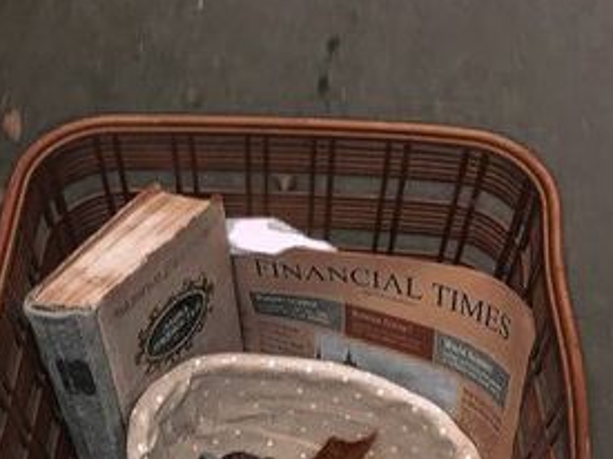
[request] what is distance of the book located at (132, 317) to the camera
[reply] By my estimate, the book located at (132, 317) is 102.2 cm from the camera.
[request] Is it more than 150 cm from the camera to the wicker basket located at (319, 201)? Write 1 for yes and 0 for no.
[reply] 0
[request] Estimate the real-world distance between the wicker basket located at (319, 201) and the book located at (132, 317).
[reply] The segment joining the wicker basket located at (319, 201) and the book located at (132, 317) has a length of 15.0 cm.
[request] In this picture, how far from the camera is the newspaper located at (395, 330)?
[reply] The newspaper located at (395, 330) sits 106.8 cm from the camera.
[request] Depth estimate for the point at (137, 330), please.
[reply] The z-distance from the camera to the point at (137, 330) is 103.4 cm.
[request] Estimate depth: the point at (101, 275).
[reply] The point at (101, 275) lies at roughly 100.0 cm from the camera.
